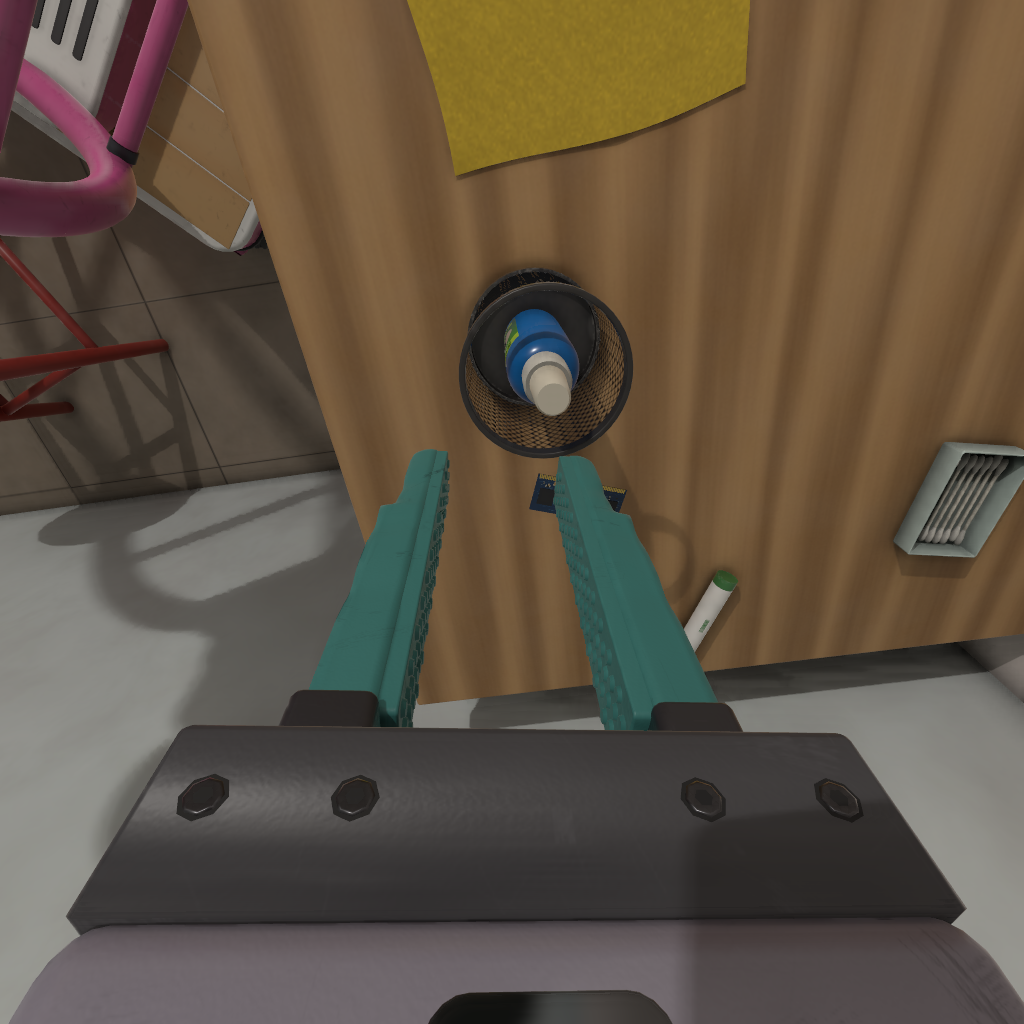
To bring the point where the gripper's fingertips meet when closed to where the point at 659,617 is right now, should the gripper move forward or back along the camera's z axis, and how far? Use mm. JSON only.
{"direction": "back", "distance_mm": 71}

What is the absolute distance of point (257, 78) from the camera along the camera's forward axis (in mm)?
261

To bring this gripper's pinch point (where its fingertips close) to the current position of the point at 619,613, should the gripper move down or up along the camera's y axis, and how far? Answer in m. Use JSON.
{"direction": "down", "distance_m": 0.031}

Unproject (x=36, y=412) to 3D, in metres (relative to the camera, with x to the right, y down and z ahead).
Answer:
(-1.042, -0.218, 1.128)

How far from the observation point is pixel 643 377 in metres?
0.341

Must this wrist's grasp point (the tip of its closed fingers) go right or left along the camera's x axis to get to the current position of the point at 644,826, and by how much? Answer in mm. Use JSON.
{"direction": "right", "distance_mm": 17}

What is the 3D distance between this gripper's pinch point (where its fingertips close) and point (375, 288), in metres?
0.204

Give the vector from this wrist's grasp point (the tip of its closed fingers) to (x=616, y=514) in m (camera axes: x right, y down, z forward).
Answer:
(0.030, 0.012, -0.037)

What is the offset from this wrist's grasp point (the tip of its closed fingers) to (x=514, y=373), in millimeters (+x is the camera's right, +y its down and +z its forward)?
(4, -55, 80)

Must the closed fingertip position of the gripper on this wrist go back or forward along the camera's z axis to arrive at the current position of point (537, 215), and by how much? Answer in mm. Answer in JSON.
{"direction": "forward", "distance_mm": 126}

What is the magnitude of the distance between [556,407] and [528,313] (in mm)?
112

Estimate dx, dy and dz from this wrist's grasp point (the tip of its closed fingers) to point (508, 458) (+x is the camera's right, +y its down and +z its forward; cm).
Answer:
(0.1, -2.7, 19.9)

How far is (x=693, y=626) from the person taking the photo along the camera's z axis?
1.415 ft

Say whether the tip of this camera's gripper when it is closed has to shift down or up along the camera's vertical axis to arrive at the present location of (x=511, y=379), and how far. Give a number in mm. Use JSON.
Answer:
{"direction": "up", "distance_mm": 53}

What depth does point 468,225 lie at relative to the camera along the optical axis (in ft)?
0.968

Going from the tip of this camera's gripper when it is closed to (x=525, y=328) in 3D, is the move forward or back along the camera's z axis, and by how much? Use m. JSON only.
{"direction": "forward", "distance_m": 0.097}

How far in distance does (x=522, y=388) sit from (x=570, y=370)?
24mm

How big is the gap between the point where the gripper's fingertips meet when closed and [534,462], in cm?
20.3

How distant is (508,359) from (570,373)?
0.123 feet

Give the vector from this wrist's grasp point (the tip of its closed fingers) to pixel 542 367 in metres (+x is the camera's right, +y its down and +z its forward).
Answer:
(0.017, -0.052, 0.060)
